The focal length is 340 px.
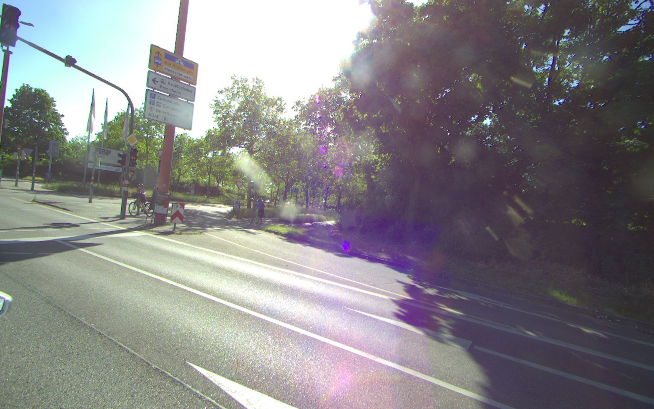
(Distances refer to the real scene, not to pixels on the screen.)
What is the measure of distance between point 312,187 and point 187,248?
2180 cm

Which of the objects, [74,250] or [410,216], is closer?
[74,250]

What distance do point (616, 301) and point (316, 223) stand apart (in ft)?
69.7

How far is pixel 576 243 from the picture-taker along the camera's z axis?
1201cm

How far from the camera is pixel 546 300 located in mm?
8637

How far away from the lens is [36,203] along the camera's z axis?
16.9 metres

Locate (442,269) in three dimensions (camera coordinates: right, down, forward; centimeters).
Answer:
(382, 179, 1126)

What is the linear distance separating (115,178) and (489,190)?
7279 cm

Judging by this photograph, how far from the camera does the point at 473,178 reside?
54.8ft

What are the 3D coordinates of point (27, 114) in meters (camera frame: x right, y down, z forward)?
(-46.81, -14.86, 52.24)

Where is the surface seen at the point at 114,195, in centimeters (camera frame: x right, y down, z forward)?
(-2153, -172, 3387)

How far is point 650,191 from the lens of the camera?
995 centimetres

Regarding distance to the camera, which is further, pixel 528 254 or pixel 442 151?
pixel 442 151

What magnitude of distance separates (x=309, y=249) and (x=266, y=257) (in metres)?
3.77

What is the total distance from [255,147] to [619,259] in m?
36.9

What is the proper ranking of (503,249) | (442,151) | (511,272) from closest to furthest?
(511,272) < (503,249) < (442,151)

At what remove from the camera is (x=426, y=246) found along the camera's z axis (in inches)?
565

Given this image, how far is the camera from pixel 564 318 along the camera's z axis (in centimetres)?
723

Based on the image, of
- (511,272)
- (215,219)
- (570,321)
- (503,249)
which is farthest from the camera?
(215,219)

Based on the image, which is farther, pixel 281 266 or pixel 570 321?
pixel 281 266

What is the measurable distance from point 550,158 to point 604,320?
4.68 meters

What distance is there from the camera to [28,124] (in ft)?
169

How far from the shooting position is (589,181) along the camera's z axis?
34.7 feet
